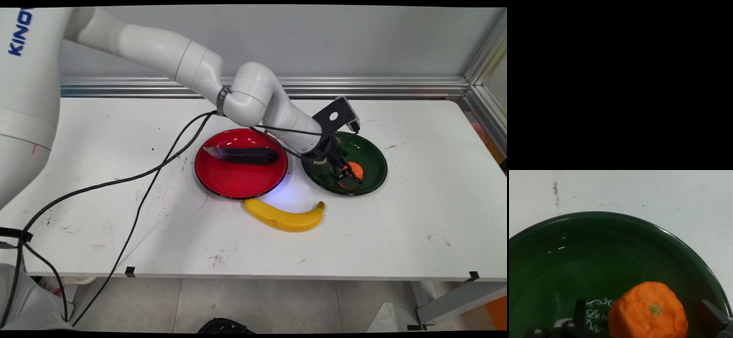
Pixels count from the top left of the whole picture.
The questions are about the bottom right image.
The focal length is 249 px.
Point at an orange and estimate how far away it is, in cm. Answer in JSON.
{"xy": [649, 319], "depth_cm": 18.4}
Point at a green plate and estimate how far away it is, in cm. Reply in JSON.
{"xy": [594, 250], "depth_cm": 25.4}
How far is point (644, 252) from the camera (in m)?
0.247
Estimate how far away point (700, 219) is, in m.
0.278
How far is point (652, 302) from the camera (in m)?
0.192
